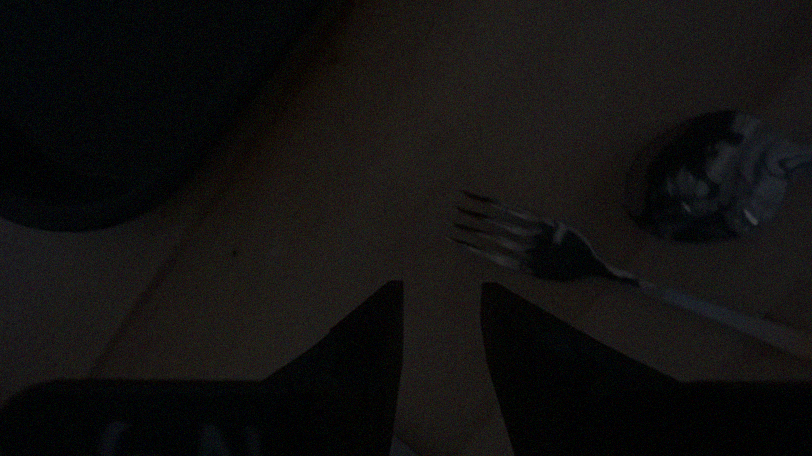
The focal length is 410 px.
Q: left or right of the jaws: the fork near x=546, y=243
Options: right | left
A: right
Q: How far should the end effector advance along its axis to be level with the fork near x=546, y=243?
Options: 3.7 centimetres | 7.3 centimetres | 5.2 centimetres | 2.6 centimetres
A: 3.7 centimetres
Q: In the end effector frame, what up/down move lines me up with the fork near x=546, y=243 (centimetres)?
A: 0.3 centimetres up.
